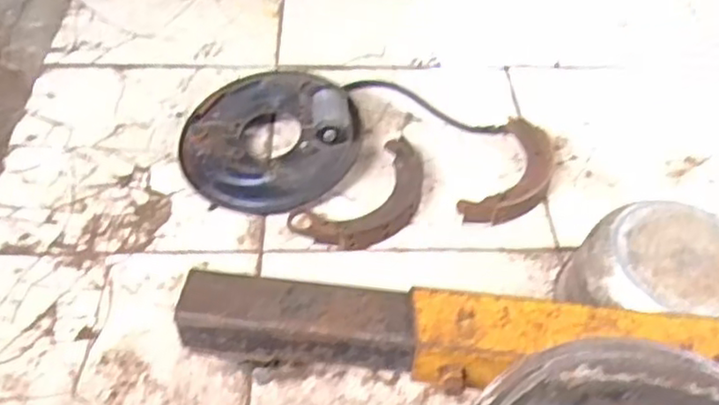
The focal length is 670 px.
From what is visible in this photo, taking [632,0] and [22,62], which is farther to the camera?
[632,0]

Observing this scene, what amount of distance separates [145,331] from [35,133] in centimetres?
40.4

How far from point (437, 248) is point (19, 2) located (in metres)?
0.912

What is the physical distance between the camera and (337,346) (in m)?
0.657

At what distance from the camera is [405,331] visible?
636 mm

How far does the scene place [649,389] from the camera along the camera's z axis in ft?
1.483

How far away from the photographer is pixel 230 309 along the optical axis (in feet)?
2.134

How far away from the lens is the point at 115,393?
0.765 m

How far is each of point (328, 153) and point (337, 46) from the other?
309 millimetres

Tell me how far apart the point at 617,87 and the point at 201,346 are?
2.728 feet

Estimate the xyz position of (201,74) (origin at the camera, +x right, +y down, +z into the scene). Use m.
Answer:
(-0.264, -0.214, 1.121)

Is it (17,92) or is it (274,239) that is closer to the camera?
(274,239)

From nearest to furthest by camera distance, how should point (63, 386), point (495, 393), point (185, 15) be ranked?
point (495, 393) < point (63, 386) < point (185, 15)

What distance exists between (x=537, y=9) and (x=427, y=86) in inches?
12.76

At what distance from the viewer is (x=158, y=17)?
1.216m

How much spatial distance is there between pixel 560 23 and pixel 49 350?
3.283ft

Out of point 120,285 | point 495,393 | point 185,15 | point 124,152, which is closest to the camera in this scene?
point 495,393

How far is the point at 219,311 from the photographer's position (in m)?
0.648

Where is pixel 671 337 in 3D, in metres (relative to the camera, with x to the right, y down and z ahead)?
(0.300, 0.130, 0.644)

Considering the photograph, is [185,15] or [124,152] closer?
[124,152]

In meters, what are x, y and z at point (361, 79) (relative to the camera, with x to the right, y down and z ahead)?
(0.004, -0.206, 1.122)

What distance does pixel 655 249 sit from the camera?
75.6 centimetres

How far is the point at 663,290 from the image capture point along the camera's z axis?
0.724 metres
